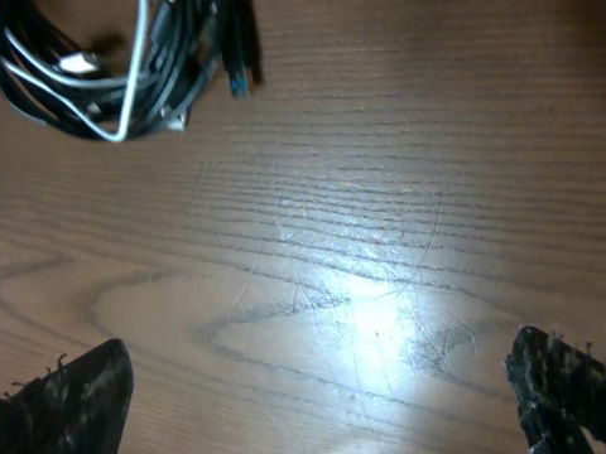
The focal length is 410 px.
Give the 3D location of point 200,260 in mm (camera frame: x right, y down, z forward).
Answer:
(-61, 20, 245)

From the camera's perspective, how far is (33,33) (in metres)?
0.216

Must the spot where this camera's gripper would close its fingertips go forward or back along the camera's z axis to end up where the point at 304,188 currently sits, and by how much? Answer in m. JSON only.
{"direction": "forward", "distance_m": 0.112}

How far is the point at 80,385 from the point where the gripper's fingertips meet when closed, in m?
0.047

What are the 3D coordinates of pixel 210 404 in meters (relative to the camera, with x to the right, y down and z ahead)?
(-0.065, 0.125, 0.289)

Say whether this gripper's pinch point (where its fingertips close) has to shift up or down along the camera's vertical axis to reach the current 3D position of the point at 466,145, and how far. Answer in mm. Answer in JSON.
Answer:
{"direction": "up", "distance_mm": 70}

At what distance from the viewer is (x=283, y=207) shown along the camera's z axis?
21.4 cm

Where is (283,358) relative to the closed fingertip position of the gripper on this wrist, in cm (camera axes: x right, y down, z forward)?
(-1.3, 4.7, 15.8)

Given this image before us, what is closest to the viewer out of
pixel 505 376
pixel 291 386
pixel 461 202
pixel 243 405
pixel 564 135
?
pixel 564 135

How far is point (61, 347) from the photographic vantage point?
1.052 ft

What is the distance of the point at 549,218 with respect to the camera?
176 mm

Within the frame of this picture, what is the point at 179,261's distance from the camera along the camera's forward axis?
0.251 m

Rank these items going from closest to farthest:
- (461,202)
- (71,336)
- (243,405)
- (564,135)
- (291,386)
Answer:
(564,135) → (461,202) → (291,386) → (243,405) → (71,336)

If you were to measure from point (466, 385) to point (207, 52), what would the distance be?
0.217 meters

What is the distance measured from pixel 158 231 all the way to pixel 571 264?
217 mm

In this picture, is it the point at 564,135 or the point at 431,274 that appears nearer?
the point at 564,135

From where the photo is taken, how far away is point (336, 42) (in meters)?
0.177

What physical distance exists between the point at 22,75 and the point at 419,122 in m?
0.201

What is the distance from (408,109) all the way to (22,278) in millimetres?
297

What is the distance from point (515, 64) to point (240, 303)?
0.186 meters

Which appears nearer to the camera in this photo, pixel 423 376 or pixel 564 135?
pixel 564 135

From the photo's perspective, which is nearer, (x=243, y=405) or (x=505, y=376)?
(x=505, y=376)

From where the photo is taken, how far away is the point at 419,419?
0.237 m

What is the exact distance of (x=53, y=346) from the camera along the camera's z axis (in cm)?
32.3

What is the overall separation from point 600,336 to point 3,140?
35.2 cm

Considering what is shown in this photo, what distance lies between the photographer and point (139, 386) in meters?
0.307

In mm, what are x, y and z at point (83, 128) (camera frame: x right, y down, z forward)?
(-122, -55, 228)
